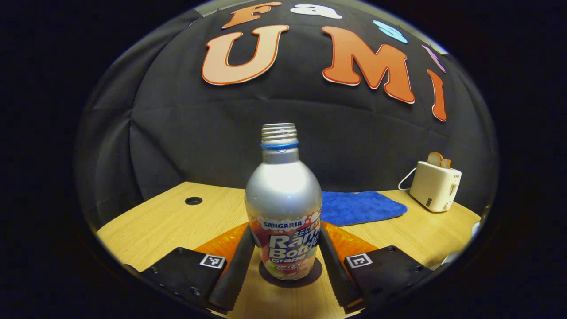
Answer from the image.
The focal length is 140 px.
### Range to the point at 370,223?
245 mm

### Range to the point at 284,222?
88 mm

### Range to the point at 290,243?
94 mm

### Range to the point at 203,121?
368 mm

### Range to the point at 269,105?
354 mm

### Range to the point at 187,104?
349 mm

